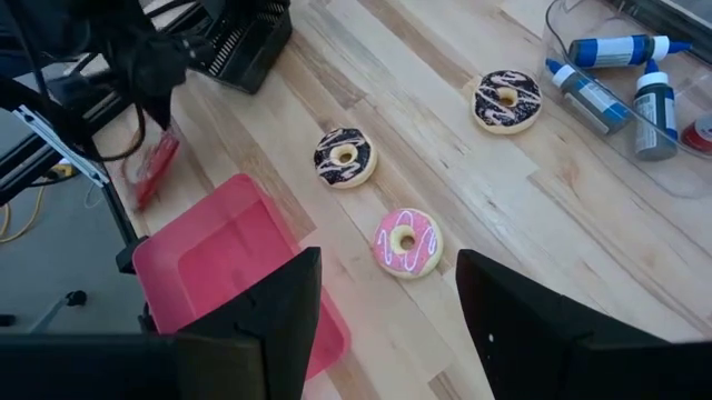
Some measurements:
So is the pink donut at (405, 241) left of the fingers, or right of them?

From what I can see, right.

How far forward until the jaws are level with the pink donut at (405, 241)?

About 29.3 cm along the axis.

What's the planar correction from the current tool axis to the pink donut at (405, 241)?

Move 4.7 cm to the right and 14.1 cm down.

